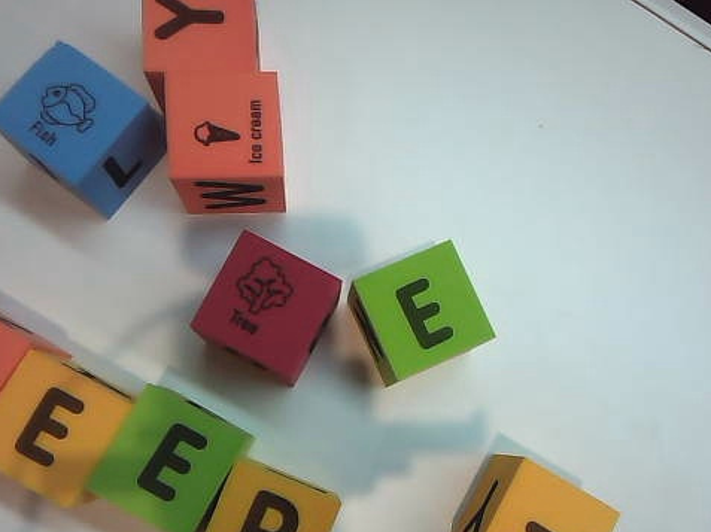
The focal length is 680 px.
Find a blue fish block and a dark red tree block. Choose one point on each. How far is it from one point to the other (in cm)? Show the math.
Blue fish block: pixel (76, 121), depth ≈ 30.1 cm
Dark red tree block: pixel (267, 304), depth ≈ 30.1 cm
Gap across the image ≈ 11.7 cm
Depth gap = 30.1 − 30.1 = 0.0 cm
Total distance = √(gap across the image² + depth gap²) = √(11.7² + 0.0²) = 11.7 cm
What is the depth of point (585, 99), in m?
0.39
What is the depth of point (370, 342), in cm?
33.7
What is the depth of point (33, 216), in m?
0.34
